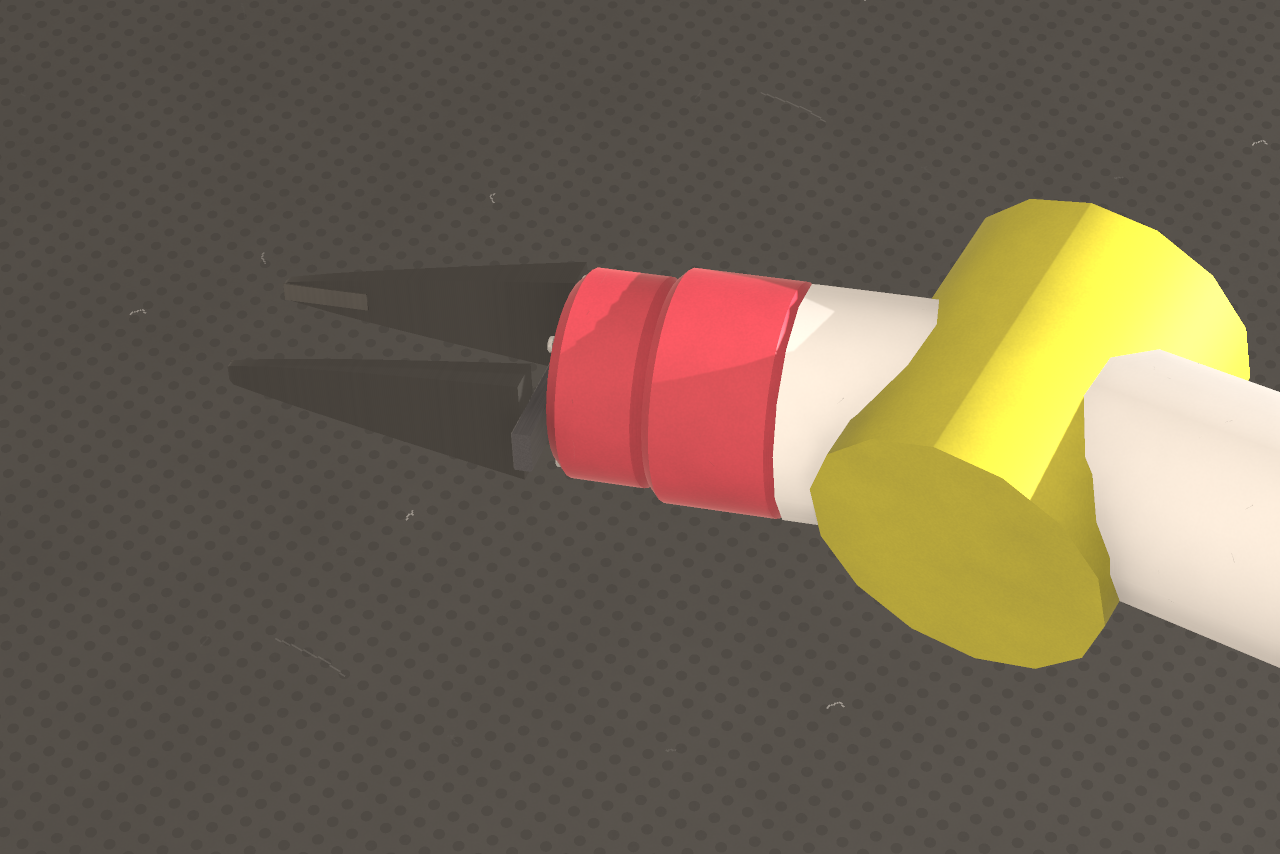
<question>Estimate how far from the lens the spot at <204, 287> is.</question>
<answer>4.4 feet</answer>
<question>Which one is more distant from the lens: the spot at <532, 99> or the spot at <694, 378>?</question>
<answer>The spot at <532, 99></answer>
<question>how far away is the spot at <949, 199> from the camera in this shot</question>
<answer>4.5 feet</answer>
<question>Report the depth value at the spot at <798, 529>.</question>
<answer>4.1 feet</answer>
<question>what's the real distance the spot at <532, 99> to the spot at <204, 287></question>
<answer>0.6 feet</answer>
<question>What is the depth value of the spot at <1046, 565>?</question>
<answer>2.9 feet</answer>
